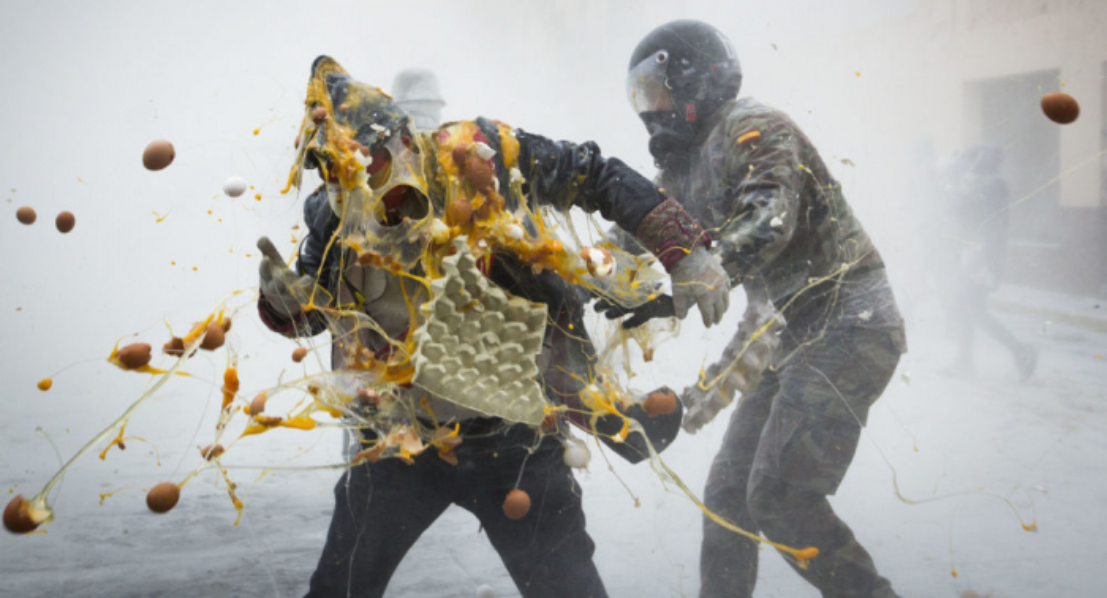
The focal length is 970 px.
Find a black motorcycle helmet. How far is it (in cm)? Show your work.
Pixel: (680, 84)
Edge pixels: (658, 166), (699, 21)
Span in the image = sqrt((699 - 658)**2 + (166 - 21)**2) = 151 px
Physical span ~ 32.0 cm
Distance = focal length * physical span / span in the image = 970 * 32.0 / 151 = 205.6 cm
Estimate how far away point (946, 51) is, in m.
2.671
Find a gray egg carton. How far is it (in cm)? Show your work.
Pixel: (479, 344)
Edge pixels: (442, 261), (517, 421)
Span in the image = sqrt((517 - 442)**2 + (421 - 261)**2) = 177 px
Physical span ~ 29.2 cm
Distance = focal length * physical span / span in the image = 970 * 29.2 / 177 = 160.0 cm
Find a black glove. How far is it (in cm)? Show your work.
Pixel: (638, 312)
Edge pixels: (596, 312), (674, 309)
Span in the image = sqrt((674 - 596)**2 + (312 - 309)**2) = 78 px
Physical span ~ 14.2 cm
Distance = focal length * physical span / span in the image = 970 * 14.2 / 78 = 176.6 cm
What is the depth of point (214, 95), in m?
2.316
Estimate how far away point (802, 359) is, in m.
2.098
